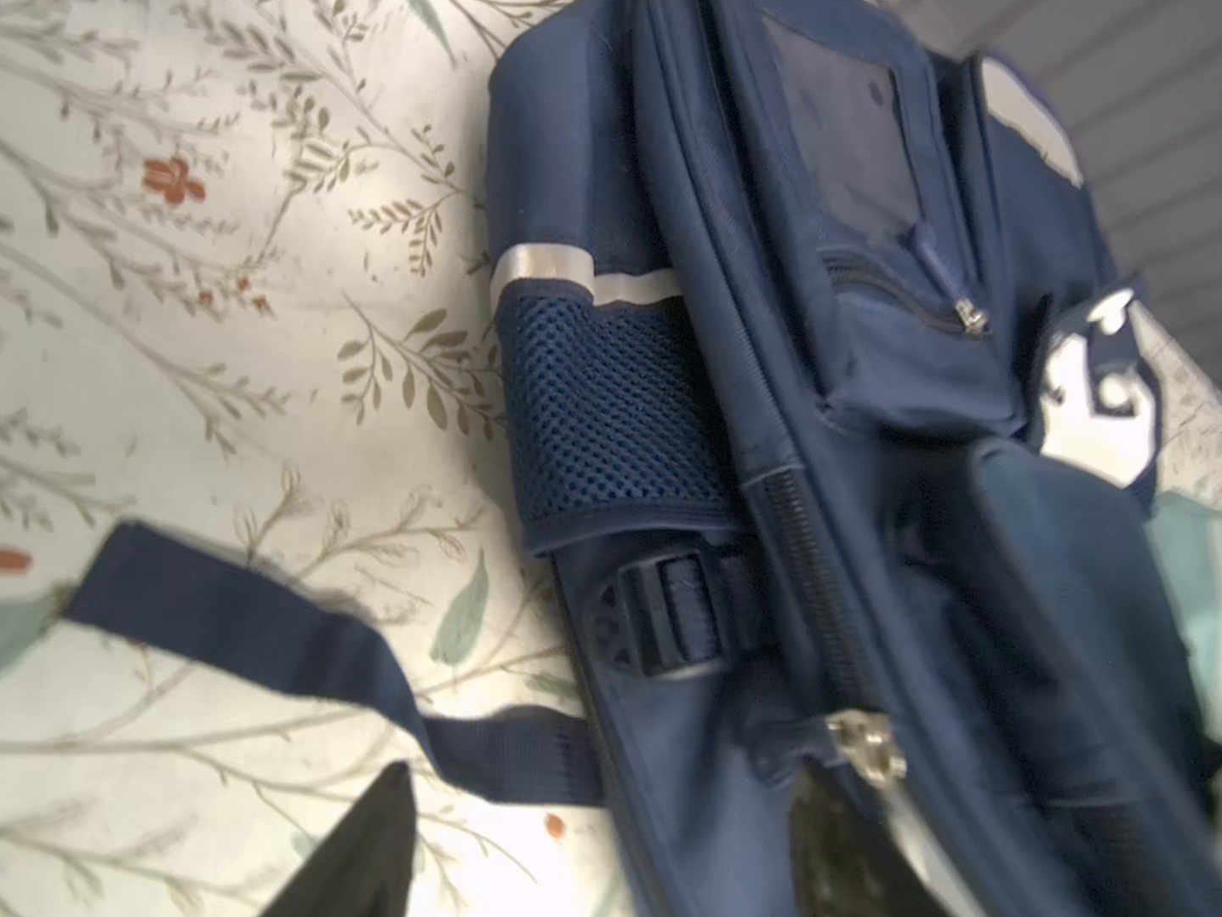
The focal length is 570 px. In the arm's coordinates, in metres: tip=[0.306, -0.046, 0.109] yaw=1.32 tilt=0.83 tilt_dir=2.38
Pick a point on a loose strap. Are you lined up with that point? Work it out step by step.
Loose strap: at (276, 635)
Spot straight below the gripper: (442, 709)
Gap right in the image ≈ -0.048 m
Gap up in the image ≈ 0.021 m
Image right, in the arm's axes = (cos(yaw), sin(yaw)) = (cos(1.32), sin(1.32)) = (0.248, 0.969)
Image up, in the arm's axes = (-sin(yaw), cos(yaw)) = (-0.969, 0.248)
Move = gap right × image right + gap up × image up = -0.048 × (0.248, 0.969) + 0.021 × (-0.969, 0.248) = (-0.032, -0.041) m
Target = tip + move = (0.306, -0.046) + (-0.032, -0.041) = (0.274, -0.087) m
Length of the move = √((-0.032)² + (-0.041)²) = 0.052 m
Lined up (within 0.02 m)? 0.052 ≥ 0.02, so no
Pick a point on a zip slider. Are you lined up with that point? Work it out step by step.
Zip slider: at (863, 746)
Spot straight below the gripper: (442, 709)
Gap right in the image ≈ 0.064 m
Gap up in the image ≈ 0.001 m
Image right, in the arm's axes = (cos(yaw), sin(yaw)) = (cos(1.32), sin(1.32)) = (0.248, 0.969)
Image up, in the arm's axes = (-sin(yaw), cos(yaw)) = (-0.969, 0.248)
Move = gap right × image right + gap up × image up = 0.064 × (0.248, 0.969) + 0.001 × (-0.969, 0.248) = (0.015, 0.062) m
Target = tip + move = (0.306, -0.046) + (0.015, 0.062) = (0.321, 0.016) m
Length of the move = √(0.015² + 0.062²) = 0.064 m
Lined up (within 0.02 m)? 0.064 ≥ 0.02, so no
